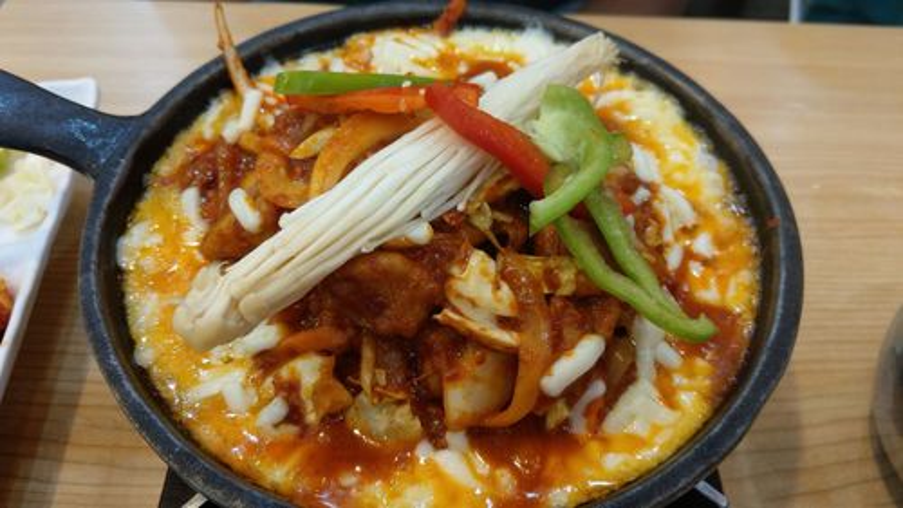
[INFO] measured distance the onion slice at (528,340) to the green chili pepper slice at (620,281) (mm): 37
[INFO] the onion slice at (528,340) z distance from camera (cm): 39.4
